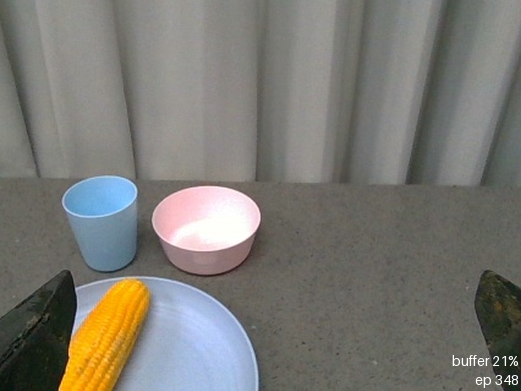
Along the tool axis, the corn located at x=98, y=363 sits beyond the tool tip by 17.4 centimetres.
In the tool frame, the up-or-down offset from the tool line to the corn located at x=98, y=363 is 24.3 centimetres down.
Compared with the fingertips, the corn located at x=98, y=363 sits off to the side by 10.7 centimetres to the left.
